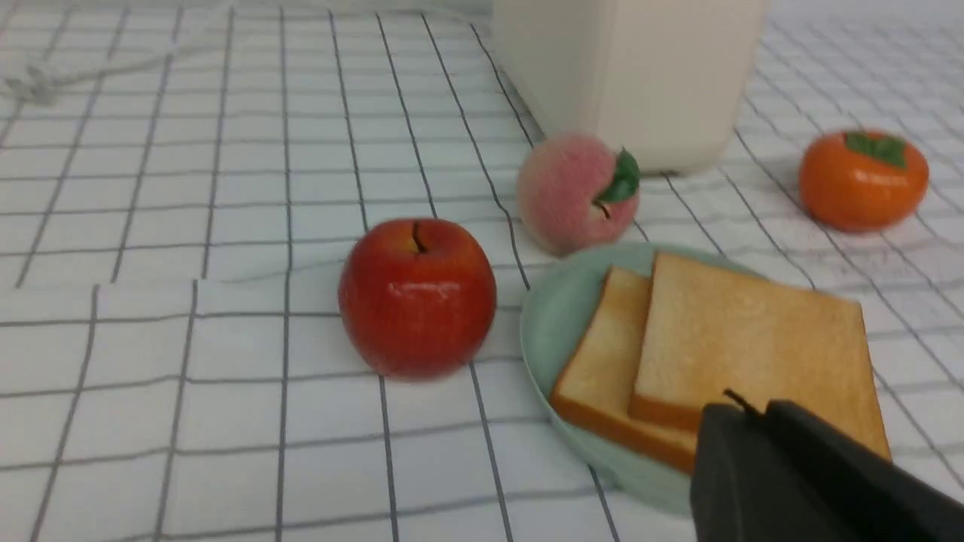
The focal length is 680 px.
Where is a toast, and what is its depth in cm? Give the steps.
Location: (755, 336)
Edge pixels: (645, 336), (872, 376)
Apparent size = √((872 - 645)² + (376 - 336)²) = 230 px
Actual size ≈ 11.6 cm
Depth = focal length · actual size / apparent size = 680 · 11.6 / 230 = 34.3 cm
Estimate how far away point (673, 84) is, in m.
0.459
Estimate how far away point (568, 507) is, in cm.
31.1
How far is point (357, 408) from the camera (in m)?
0.338
